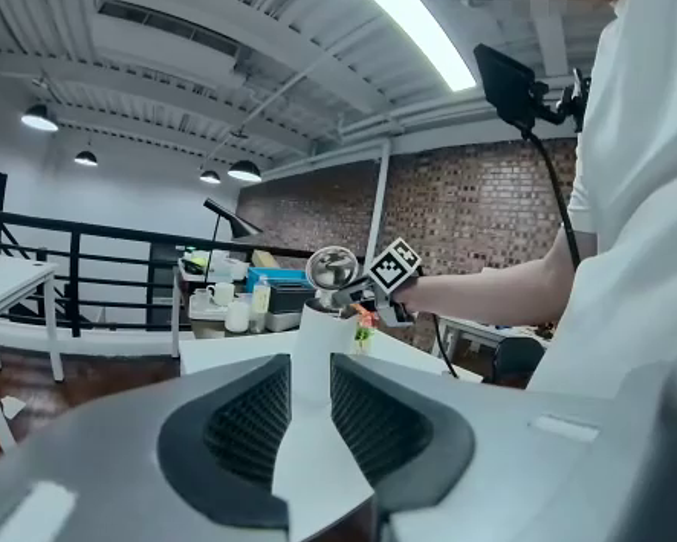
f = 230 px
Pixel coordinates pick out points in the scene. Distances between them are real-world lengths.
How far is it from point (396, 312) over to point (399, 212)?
8.2 feet

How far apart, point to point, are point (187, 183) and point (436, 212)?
19.4 feet

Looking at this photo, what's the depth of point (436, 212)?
7.9 feet

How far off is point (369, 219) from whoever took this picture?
10.2 feet

